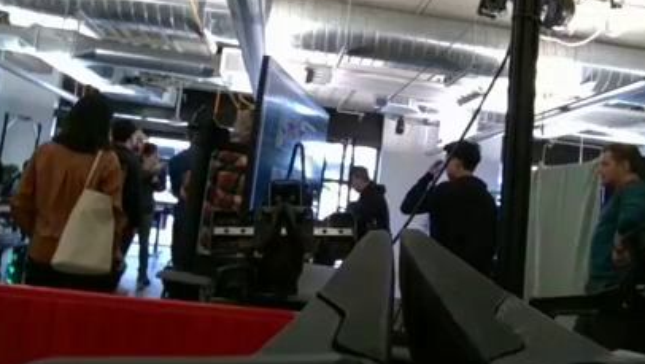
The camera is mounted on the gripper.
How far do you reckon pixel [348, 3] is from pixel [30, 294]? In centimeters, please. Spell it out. Four hundred sixty-two centimetres.
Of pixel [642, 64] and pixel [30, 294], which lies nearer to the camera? Pixel [30, 294].
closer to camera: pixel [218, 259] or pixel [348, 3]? Pixel [218, 259].
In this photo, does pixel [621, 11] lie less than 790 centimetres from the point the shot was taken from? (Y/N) Y.
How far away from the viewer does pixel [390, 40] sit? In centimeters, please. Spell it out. Four hundred seventy-nine centimetres.
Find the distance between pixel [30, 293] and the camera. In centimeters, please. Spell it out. Fifty-nine centimetres.
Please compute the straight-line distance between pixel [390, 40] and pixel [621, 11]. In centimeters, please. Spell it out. Two hundred two centimetres.
